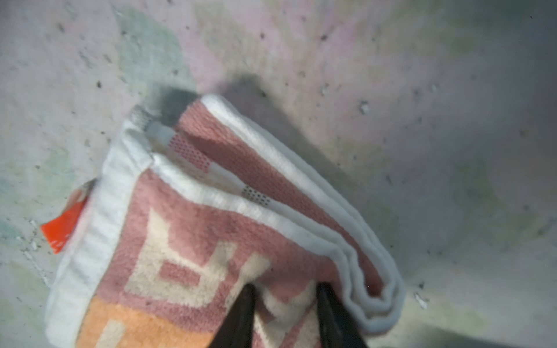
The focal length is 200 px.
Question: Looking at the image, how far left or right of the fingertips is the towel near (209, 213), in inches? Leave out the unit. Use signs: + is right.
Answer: -1.1

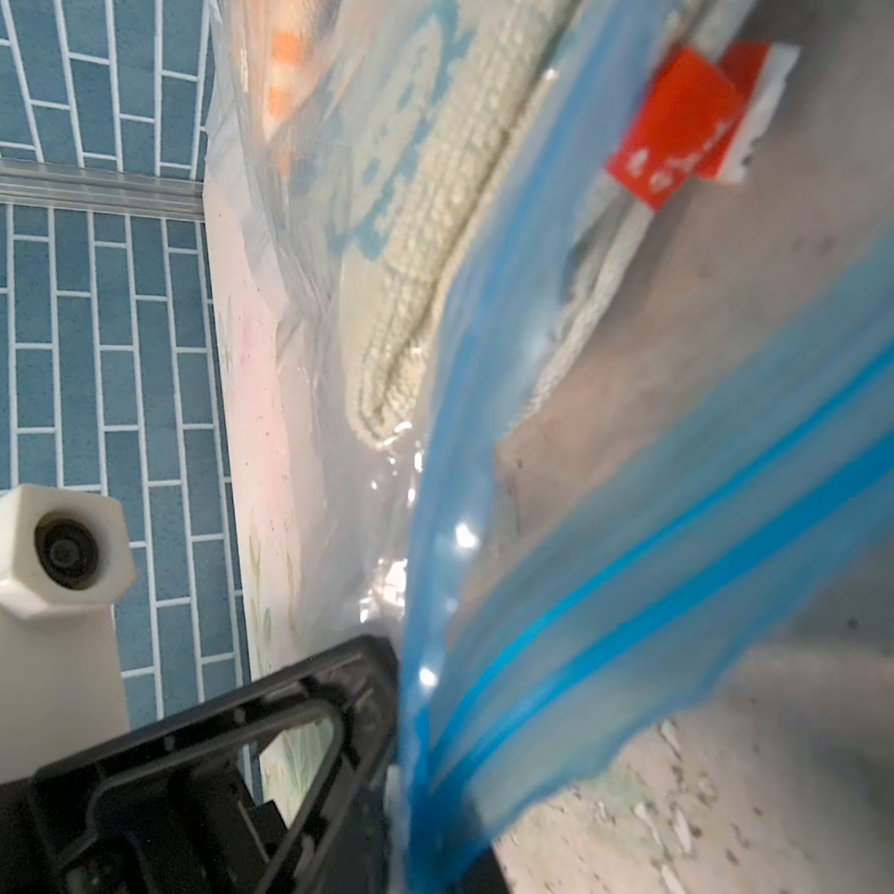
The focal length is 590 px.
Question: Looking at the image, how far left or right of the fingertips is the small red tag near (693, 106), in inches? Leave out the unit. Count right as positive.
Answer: 1.5

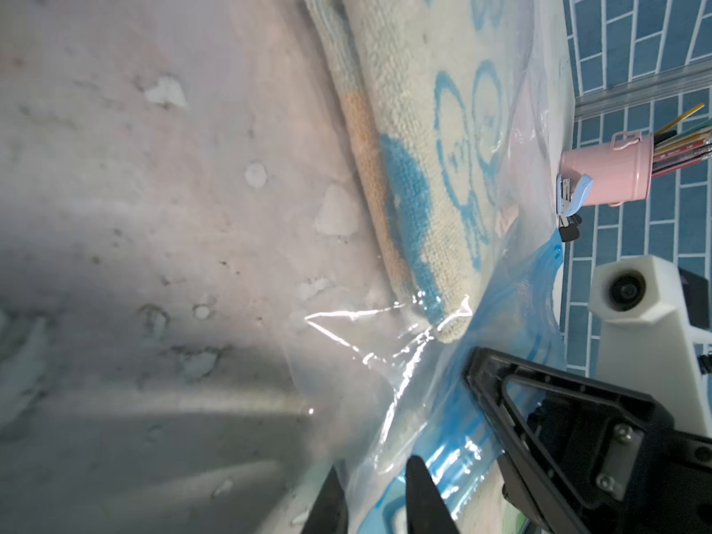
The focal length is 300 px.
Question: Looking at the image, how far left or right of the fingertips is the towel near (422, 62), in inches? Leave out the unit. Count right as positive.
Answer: 0.6

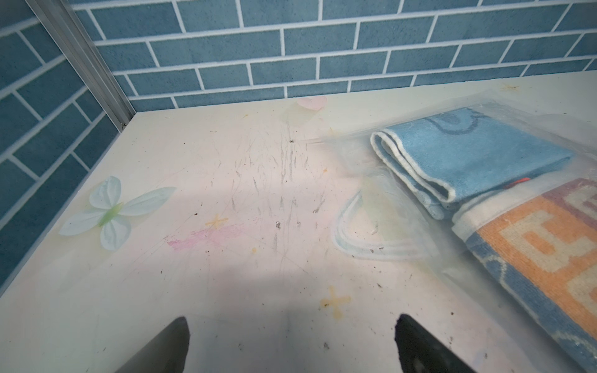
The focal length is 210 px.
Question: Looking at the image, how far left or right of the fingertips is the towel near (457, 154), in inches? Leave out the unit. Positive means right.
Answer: 6.8

